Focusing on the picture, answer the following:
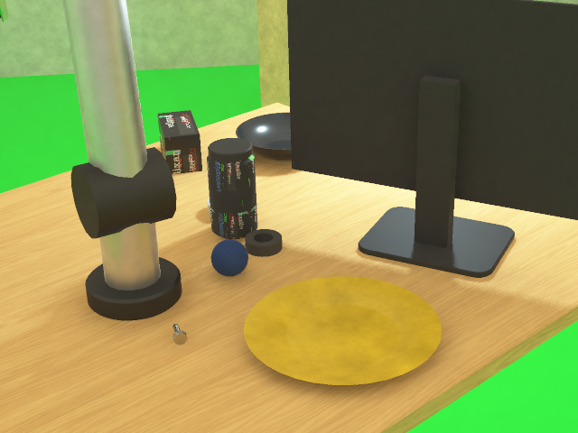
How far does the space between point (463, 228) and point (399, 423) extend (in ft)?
1.634

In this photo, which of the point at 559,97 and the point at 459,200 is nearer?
the point at 559,97

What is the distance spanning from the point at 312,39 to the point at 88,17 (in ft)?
1.322

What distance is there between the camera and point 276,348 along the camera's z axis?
4.305 feet

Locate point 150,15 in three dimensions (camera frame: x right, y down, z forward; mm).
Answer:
(-658, -953, 4671)

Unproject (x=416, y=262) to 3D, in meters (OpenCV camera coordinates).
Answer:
(0.197, 0.070, 1.517)

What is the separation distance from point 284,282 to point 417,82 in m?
0.362

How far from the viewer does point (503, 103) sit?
143.2 cm

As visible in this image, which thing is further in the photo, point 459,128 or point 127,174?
point 459,128

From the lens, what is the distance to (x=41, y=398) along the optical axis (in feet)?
4.085

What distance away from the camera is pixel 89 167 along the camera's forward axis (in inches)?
52.64

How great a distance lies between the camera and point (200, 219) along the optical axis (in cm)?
168.3

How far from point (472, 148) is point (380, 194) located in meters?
0.299

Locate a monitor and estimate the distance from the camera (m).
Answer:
(439, 115), 1.458 m

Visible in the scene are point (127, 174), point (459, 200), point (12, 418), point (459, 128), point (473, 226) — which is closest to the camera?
point (12, 418)

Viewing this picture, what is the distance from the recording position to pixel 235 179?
5.124 feet

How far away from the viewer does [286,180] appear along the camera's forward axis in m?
1.817

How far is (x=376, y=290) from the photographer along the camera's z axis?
1.434m
